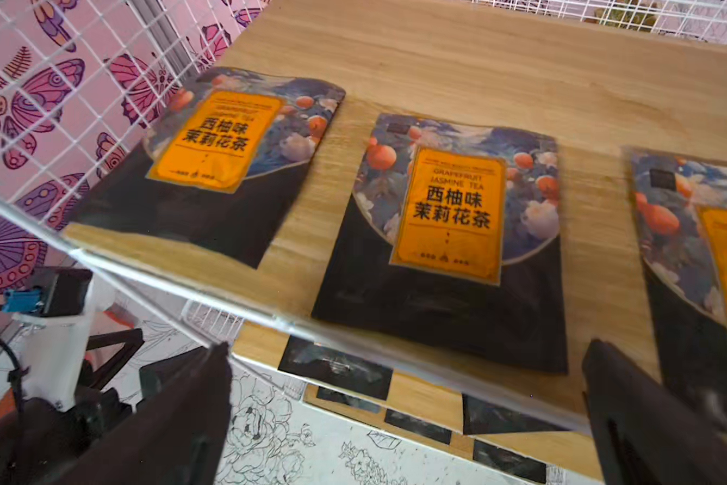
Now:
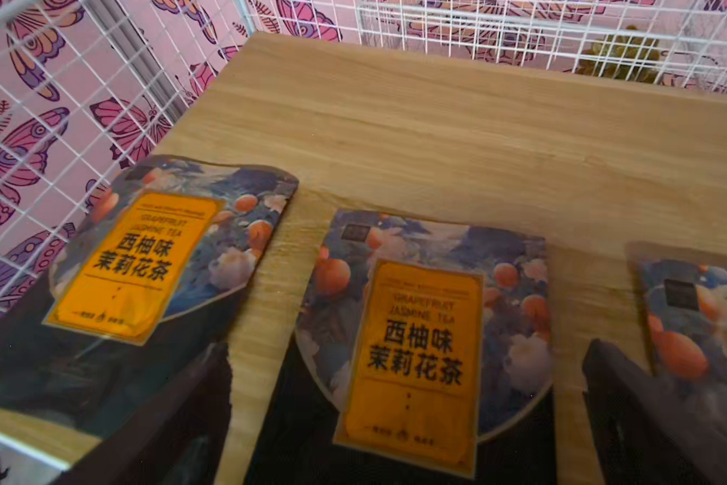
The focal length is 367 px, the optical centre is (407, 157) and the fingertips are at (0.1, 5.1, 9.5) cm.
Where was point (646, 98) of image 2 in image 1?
[643, 43]
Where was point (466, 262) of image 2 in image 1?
[491, 151]
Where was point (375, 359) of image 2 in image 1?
[420, 211]
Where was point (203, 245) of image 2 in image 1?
[273, 128]
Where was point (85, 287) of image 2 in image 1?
[178, 153]
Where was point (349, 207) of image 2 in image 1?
[390, 112]
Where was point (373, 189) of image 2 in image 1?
[410, 100]
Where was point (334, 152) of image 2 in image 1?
[374, 72]
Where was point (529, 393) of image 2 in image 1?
[541, 238]
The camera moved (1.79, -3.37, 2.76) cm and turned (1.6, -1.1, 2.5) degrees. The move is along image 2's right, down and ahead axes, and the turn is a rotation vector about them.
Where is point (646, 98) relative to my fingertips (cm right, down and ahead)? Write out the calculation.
Match in image 1: (643, 43)
Lens distortion: small, but non-square pixels can throw off triangulation
Depth ≈ 17.8 cm
Right of the camera ≈ 11.6 cm
Down from the camera ≈ -2.7 cm
From the fingertips = (right, down, depth) - fingertips = (11.6, -2.7, 17.8) - (0.1, 5.1, 9.5) = (11.5, -7.8, 8.3) cm
Between the fingers? no
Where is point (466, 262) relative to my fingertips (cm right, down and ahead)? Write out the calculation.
Match in image 1: (491, 151)
Lens distortion: small
Without the rotation = (491, 151) rotated by (-1.6, 1.1, -2.5) degrees = (498, 157)
Disparity in y = 157 - 262 = -105 px
Pixels from centre = 157 - 157 = 0 px
Depth = (focal length × move down - pixels from centre × move ahead) / disparity = (367 × (-3.37) - 0 × 2.76) / (-105) = (-1236.79 - 0) / (-105) = -1236.79 / (-105) = 11.8 cm
Right of the camera ≈ 1.9 cm
Down from the camera ≈ 3.1 cm
From the fingertips = (right, down, depth) - fingertips = (1.9, 3.1, 11.8) - (0.1, 5.1, 9.5) = (1.8, -2.0, 2.3) cm
Between the fingers? no
